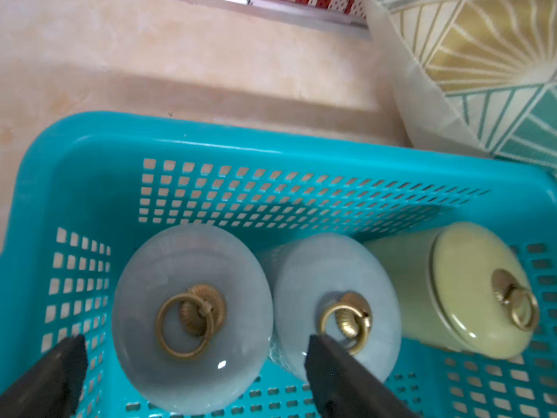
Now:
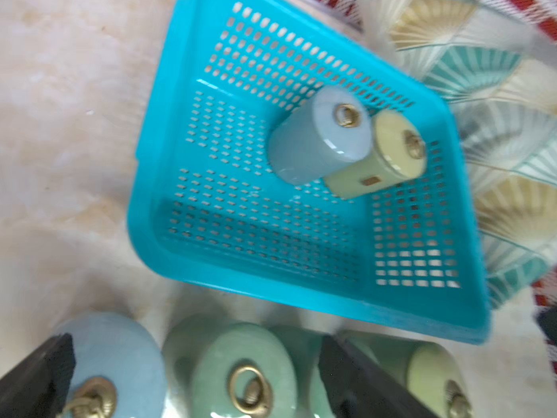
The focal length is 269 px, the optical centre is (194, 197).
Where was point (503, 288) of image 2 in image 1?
out of view
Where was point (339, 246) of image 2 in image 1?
out of view
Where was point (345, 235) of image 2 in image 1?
hidden
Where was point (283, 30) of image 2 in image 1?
[232, 167]
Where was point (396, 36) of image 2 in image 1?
[440, 73]
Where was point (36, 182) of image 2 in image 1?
out of view
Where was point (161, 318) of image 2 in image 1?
out of view
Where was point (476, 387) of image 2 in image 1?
out of view
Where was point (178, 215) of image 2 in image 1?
out of view
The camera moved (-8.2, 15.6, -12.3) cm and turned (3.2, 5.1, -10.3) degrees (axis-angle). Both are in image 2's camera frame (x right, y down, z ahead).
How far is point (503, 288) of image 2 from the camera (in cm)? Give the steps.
In image 1: out of view, so can't triangulate
Estimated depth ≈ 27.8 cm
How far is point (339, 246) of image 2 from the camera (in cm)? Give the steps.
In image 1: out of view, so can't triangulate
Estimated depth ≈ 34.6 cm
